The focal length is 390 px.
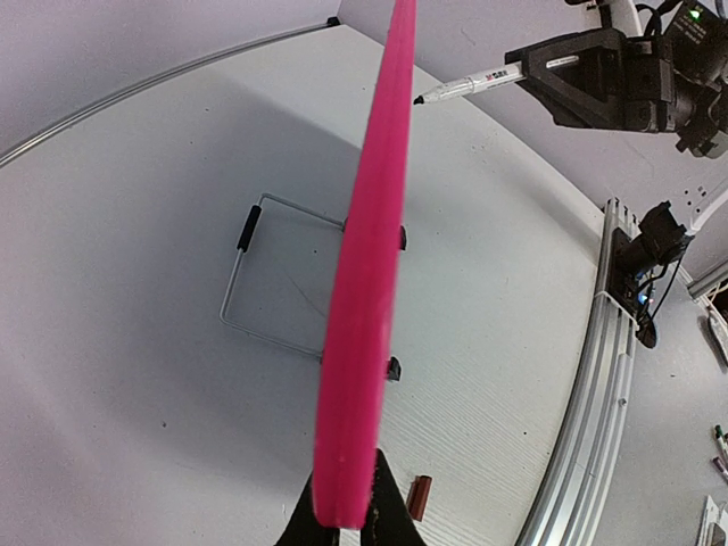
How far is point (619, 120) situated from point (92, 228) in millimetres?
464

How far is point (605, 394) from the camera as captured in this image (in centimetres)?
42.0

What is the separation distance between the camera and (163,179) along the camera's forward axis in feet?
1.30

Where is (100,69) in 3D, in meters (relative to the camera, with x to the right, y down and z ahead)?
(-0.353, -0.273, 0.411)

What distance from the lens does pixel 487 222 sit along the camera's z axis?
0.53 meters

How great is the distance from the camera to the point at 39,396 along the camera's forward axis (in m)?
0.24

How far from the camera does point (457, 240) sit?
1.603 feet

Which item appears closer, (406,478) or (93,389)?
(93,389)

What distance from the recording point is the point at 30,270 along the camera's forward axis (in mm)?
289

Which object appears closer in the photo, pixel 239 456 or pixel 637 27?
pixel 637 27

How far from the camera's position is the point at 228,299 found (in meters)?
0.35

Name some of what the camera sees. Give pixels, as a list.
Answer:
- wire stand (249,229)

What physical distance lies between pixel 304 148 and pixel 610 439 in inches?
21.69

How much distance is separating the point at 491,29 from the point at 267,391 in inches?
29.66

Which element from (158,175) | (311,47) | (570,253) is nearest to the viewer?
(158,175)

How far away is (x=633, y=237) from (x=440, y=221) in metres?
0.50

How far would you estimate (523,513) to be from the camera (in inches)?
12.43

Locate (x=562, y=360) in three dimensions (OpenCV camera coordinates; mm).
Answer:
(269, 121, 441)
